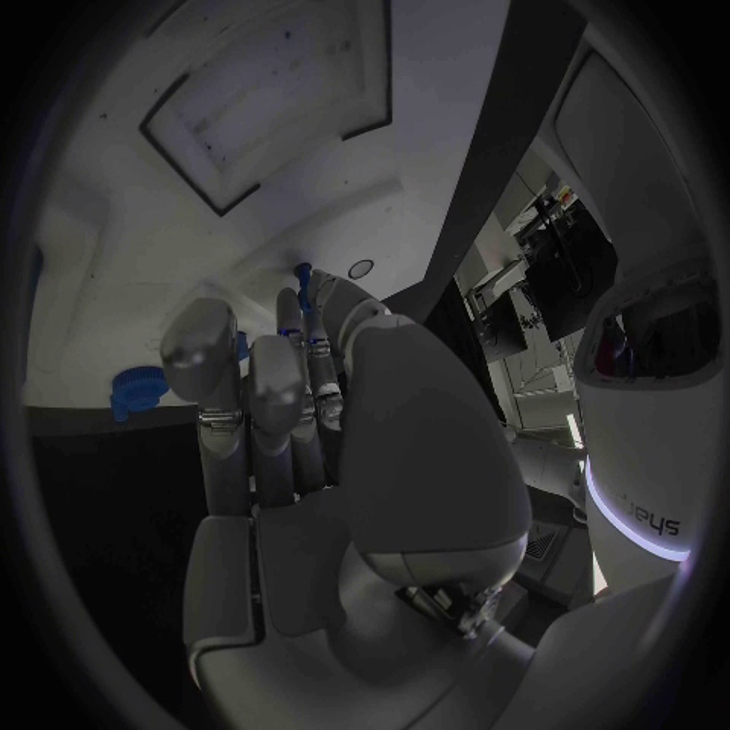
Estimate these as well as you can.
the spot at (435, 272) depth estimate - 270mm.
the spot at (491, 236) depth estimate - 1188mm.
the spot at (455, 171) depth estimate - 108mm.
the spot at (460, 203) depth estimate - 144mm.
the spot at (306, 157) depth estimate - 55mm.
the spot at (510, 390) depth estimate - 3215mm.
